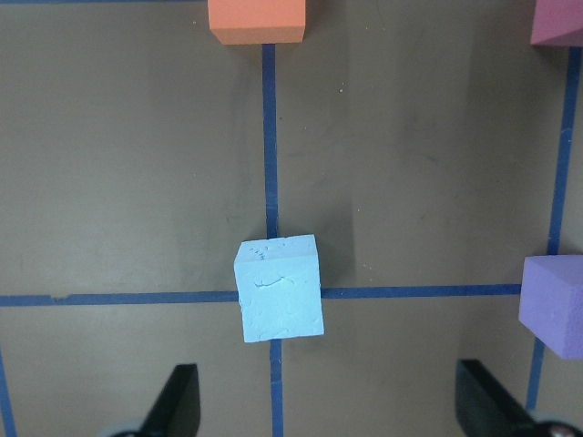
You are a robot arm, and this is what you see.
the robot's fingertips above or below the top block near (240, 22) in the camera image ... below
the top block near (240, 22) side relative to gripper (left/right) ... left
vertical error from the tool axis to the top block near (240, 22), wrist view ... up: 166 millimetres
